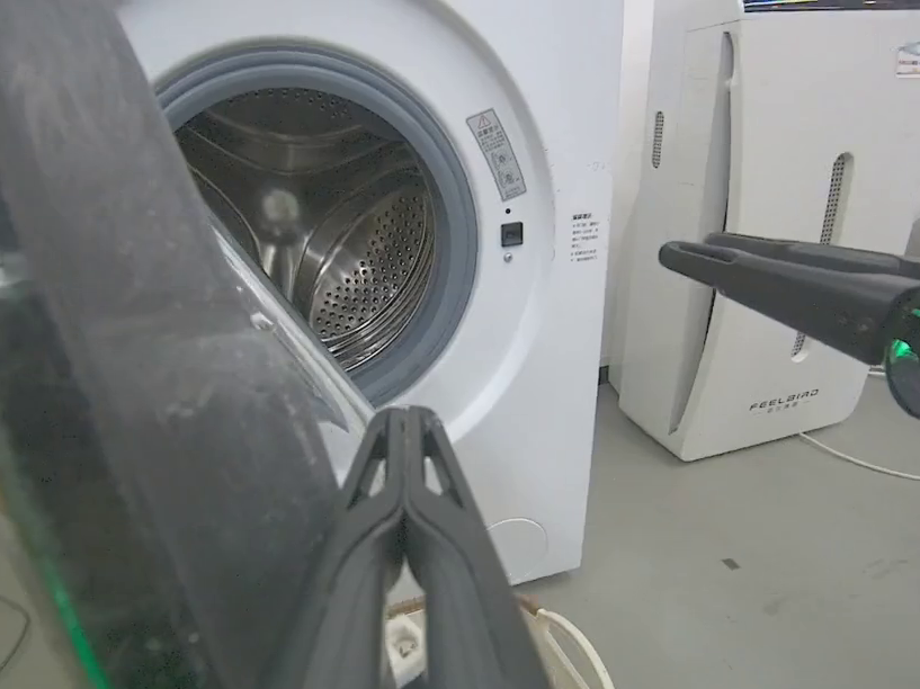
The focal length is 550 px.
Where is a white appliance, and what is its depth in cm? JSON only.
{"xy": [794, 94], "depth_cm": 68.7}
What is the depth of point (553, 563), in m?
0.724
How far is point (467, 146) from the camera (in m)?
0.487
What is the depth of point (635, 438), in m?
1.056
